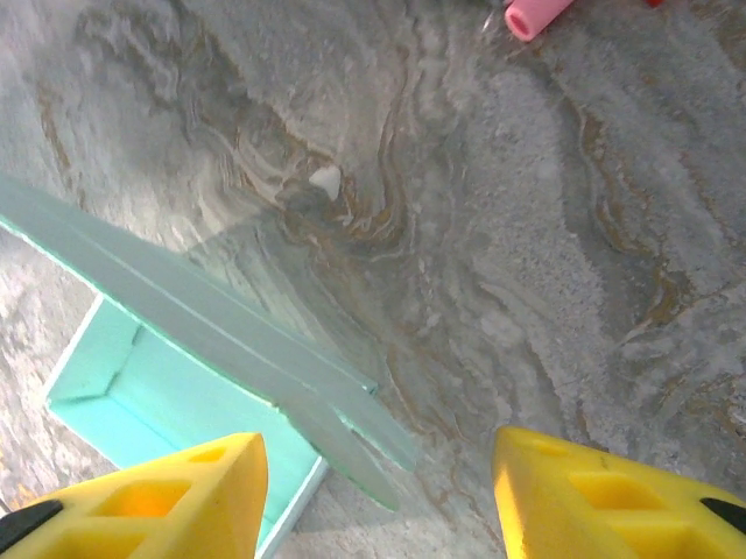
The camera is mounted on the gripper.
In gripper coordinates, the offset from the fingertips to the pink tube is eight centimetres to the right, ten centimetres up and twenty-two centimetres forward.
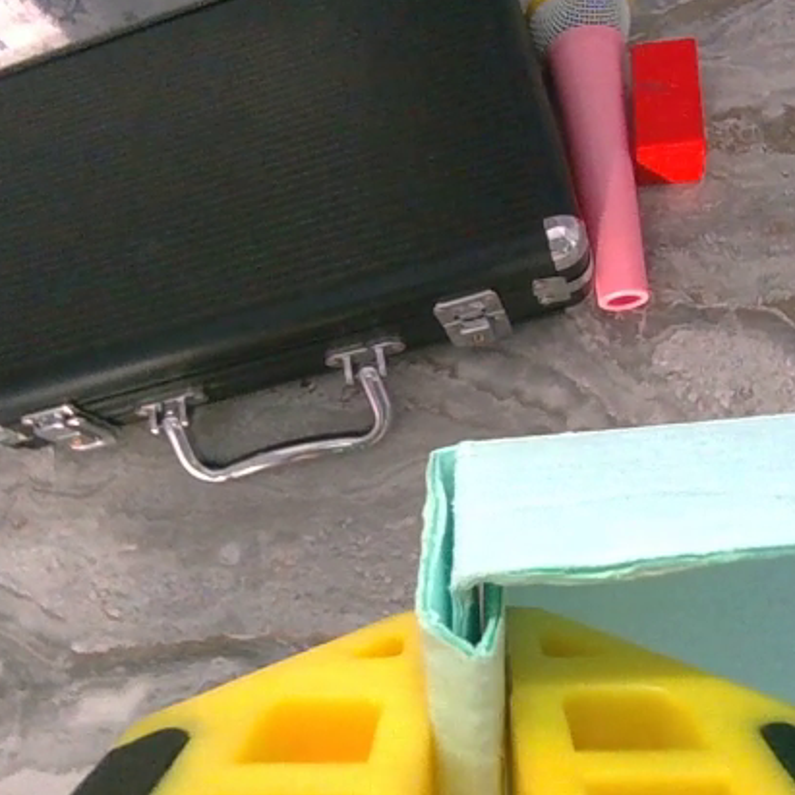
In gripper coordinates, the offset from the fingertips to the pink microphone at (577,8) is five centimetres to the right, seven centimetres up and thirty-two centimetres forward.
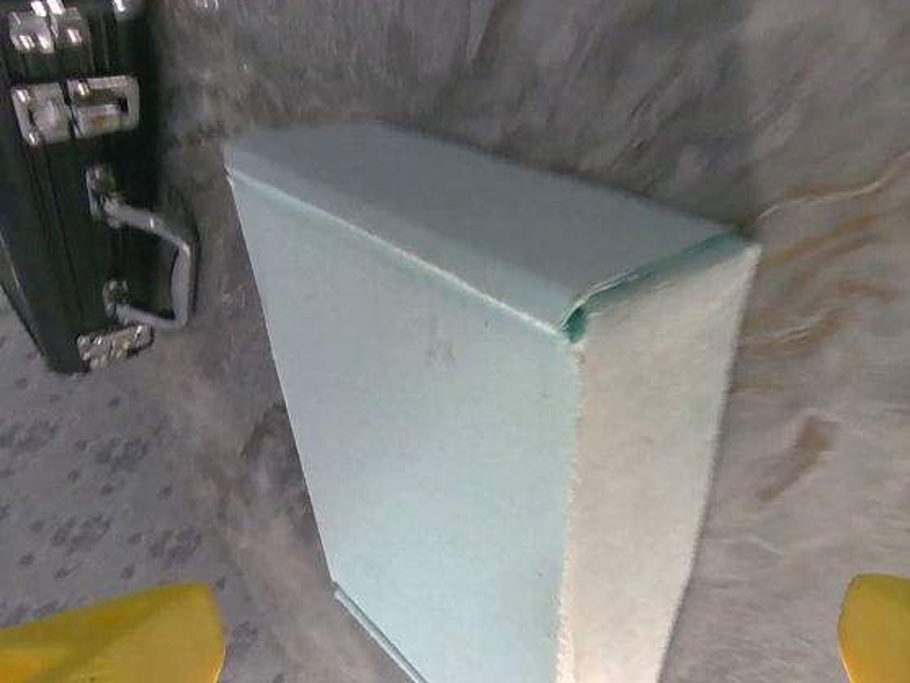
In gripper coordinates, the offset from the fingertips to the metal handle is eighteen centimetres to the left, two centimetres up and twenty-one centimetres forward.
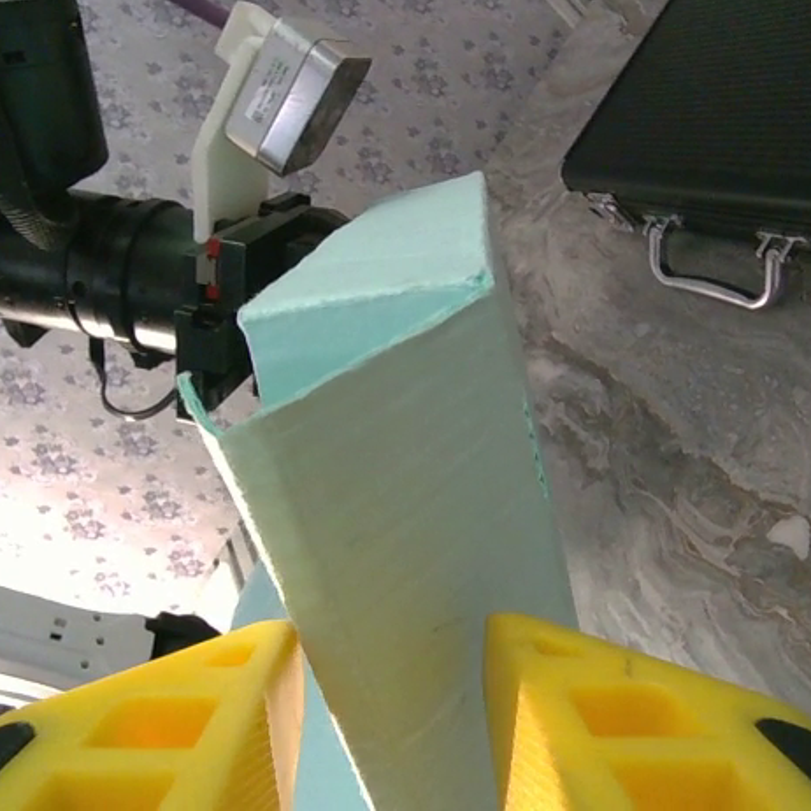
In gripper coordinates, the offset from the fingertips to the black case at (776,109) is twenty-one centimetres to the right, five centimetres up and thirty-three centimetres forward.
